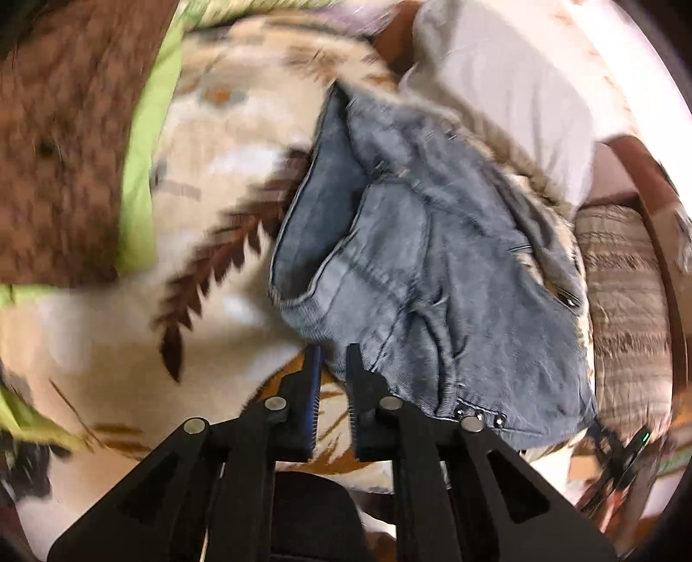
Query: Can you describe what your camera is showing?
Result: Your black gripper is poised over a crumpled grey-blue denim garment lying on a cream, leaf-patterned cloth, with a grey pillow-like object and a striped brown cushion nearby.
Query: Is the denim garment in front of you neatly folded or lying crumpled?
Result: Lying crumpled
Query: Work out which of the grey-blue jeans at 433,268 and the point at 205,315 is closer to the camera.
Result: The point at 205,315.
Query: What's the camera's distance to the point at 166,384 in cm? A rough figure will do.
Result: 13 cm.
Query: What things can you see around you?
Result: I can see a denim garment, a leaf-patterned cream cloth, a brown textured cloth with a lime-green border, a grey pillow-like object, a striped brown cushion and my black gripper.
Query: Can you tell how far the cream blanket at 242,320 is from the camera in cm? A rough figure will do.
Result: 16 cm.
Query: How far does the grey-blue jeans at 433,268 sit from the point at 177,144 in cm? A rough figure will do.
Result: 24 cm.
